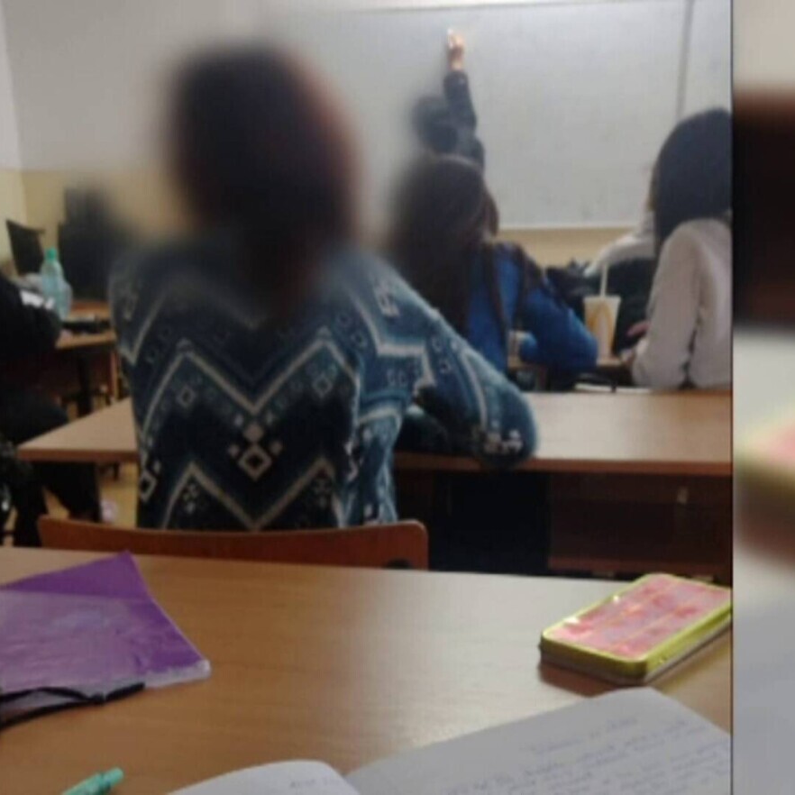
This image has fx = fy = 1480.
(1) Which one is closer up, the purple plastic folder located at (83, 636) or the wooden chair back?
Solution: purple plastic folder
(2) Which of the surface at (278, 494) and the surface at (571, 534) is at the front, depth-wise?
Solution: surface at (278, 494)
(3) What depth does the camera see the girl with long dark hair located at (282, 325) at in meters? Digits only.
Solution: 1.99
